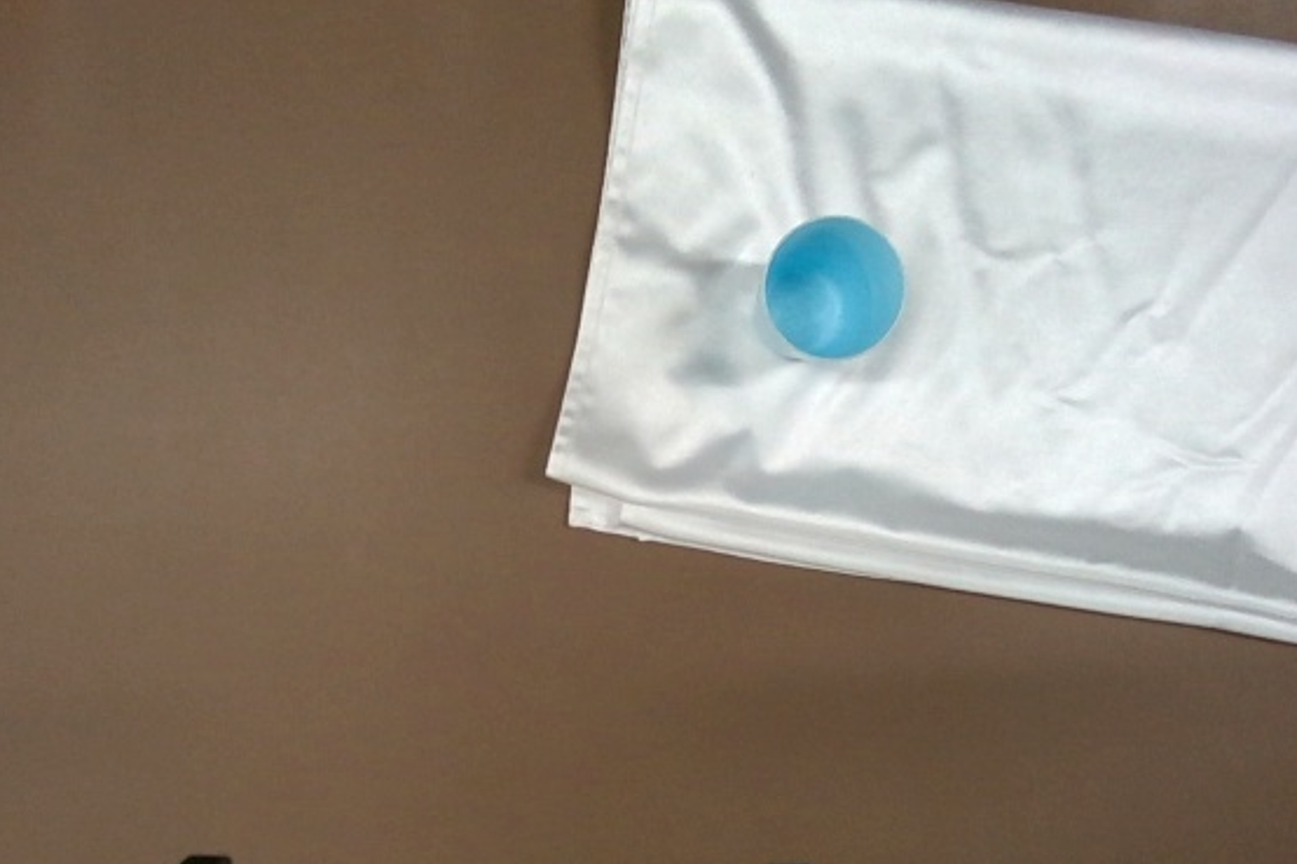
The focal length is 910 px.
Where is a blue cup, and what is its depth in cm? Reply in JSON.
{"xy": [836, 282], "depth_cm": 52.5}
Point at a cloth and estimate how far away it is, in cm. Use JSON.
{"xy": [1071, 429], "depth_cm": 56.5}
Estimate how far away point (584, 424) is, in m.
0.563
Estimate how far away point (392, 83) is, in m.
0.558
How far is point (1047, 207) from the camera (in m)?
0.554
